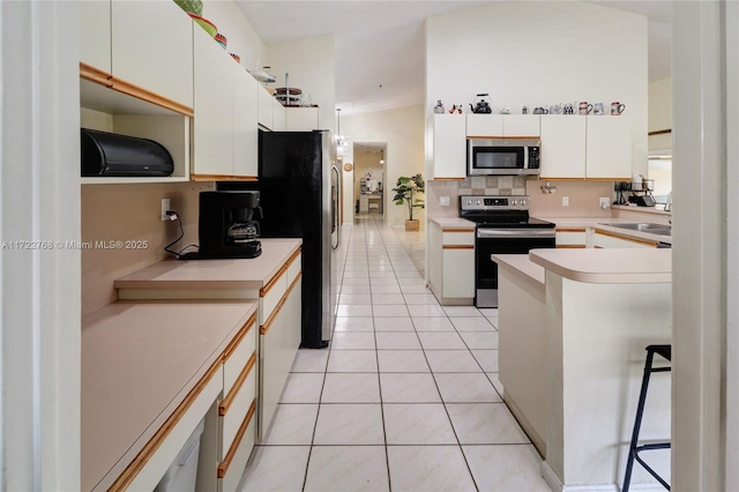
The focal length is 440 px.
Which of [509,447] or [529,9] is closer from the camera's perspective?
[509,447]

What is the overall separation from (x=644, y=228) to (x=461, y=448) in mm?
3270

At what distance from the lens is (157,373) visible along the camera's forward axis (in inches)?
44.1

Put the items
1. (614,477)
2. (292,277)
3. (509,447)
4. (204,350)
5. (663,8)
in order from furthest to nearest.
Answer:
(663,8) → (292,277) → (509,447) → (614,477) → (204,350)

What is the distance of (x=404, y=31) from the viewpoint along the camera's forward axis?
5.54 m

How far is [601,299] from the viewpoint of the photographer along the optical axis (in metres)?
1.73

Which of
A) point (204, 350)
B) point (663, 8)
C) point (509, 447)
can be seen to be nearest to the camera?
point (204, 350)

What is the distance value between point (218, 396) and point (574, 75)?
5287 mm

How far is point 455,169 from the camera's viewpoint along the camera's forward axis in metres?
4.84

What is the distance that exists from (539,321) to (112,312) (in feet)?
5.84

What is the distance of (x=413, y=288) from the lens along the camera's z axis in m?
5.47

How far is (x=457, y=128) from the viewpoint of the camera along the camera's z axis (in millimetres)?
4793

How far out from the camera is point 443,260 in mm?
4574

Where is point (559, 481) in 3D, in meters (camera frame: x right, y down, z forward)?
(0.77, 0.95, 1.77)

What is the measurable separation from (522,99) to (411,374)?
367 centimetres

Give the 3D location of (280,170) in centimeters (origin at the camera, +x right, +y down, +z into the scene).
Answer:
(-67, -56, 328)

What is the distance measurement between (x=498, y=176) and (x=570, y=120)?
37.2 inches

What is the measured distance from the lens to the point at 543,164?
4812 mm

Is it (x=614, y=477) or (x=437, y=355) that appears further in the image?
(x=437, y=355)

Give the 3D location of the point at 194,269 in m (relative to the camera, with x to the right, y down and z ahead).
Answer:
(-0.84, 0.11, 2.11)

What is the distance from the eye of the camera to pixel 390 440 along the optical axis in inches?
84.8

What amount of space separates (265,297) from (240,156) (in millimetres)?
1078
